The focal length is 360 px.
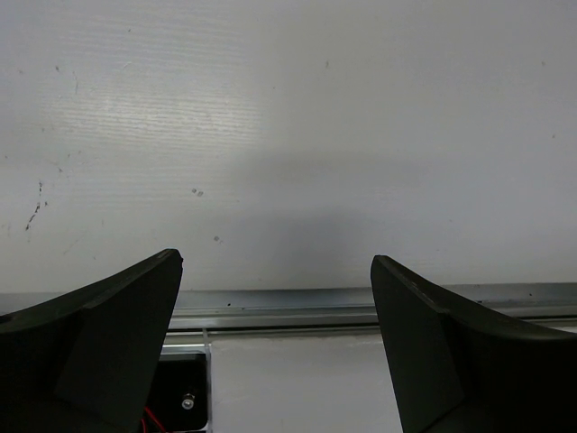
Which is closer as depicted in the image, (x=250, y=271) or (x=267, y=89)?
(x=267, y=89)

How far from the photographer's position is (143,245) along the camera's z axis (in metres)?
0.283

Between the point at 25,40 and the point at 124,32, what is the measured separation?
0.068m

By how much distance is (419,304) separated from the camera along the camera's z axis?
9.4 cm

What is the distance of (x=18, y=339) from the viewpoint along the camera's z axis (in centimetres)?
6.2

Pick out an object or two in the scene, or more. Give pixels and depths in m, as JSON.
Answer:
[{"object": "metal rail", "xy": [288, 302], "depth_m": 0.310}]

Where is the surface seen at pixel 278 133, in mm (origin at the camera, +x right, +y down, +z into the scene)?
(-8, -68, 279)

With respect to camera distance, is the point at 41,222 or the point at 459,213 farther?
the point at 459,213

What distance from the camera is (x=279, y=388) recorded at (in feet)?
1.030

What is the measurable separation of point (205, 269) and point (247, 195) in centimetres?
7.1

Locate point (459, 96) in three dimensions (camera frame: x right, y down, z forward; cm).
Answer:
(14.1, -10.2, 29.0)

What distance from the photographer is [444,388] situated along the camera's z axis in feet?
0.259

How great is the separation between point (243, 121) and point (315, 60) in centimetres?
7.3

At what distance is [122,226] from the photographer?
0.278 meters

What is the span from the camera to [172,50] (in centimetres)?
25.9

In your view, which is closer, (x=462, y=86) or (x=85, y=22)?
(x=85, y=22)

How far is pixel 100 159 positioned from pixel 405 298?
25.0cm

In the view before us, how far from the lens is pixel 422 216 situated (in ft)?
1.004
